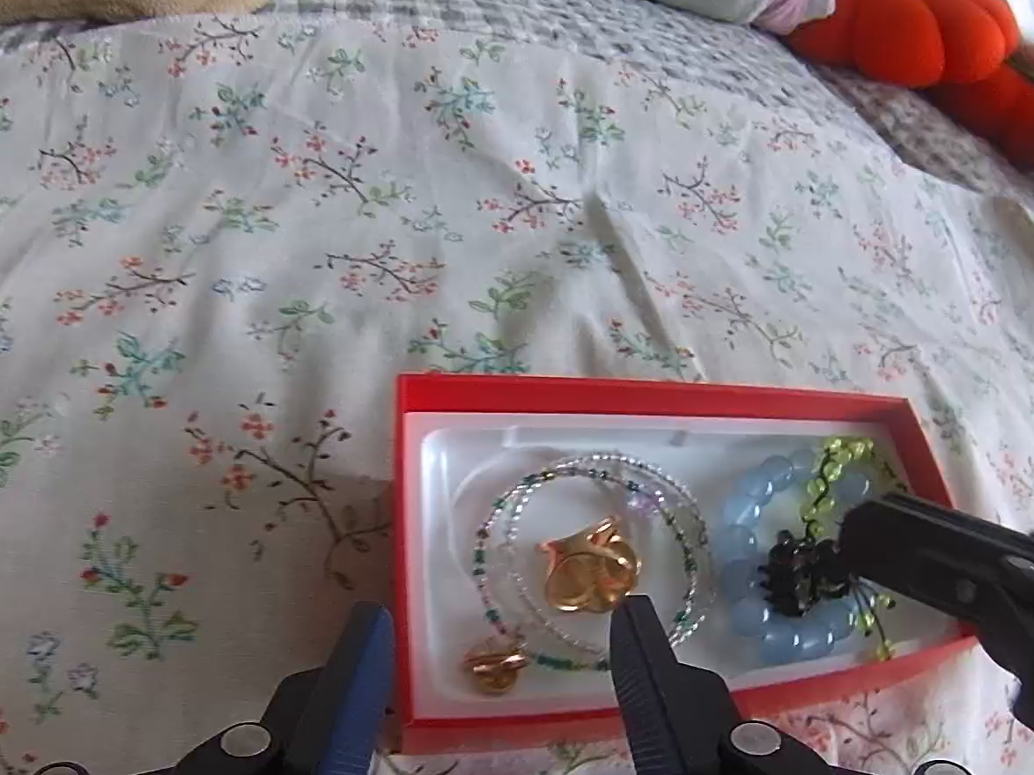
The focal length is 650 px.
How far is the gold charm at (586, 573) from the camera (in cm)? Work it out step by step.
Real size ≈ 2.6 cm
Edge pixels: (545, 590), (636, 554)
Apparent size = √((636 - 545)² + (590 - 554)²) = 98 px
Depth = focal length × real size / apparent size = 650 × 2.6 / 98 = 17.2 cm
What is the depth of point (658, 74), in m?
0.379
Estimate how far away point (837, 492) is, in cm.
19.0
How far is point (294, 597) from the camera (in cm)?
18.2
